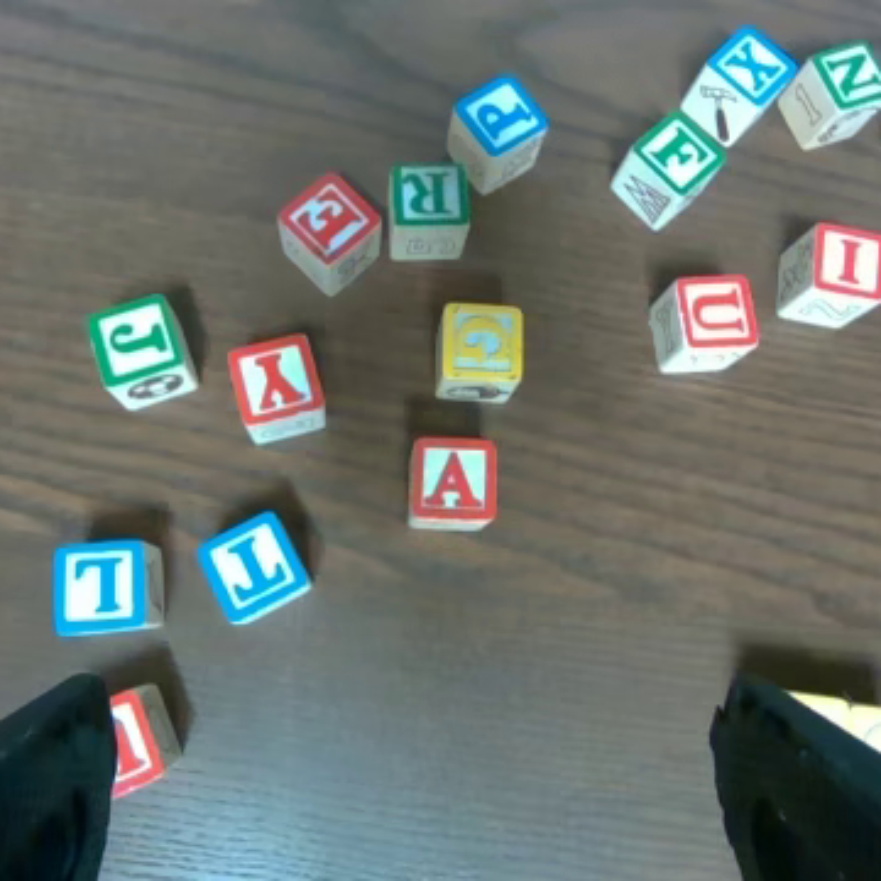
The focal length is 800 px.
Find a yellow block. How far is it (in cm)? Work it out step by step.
Pixel: (483, 329)
Opposite edges: (441, 342), (522, 342)
Size in the image = 522 - 441 = 81 px
Real size ≈ 3.1 cm
Depth = focal length * real size / size in the image = 800 * 3.1 / 81 = 30.6 cm
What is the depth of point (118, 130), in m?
0.344
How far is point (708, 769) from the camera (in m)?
0.300
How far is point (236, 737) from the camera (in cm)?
29.2
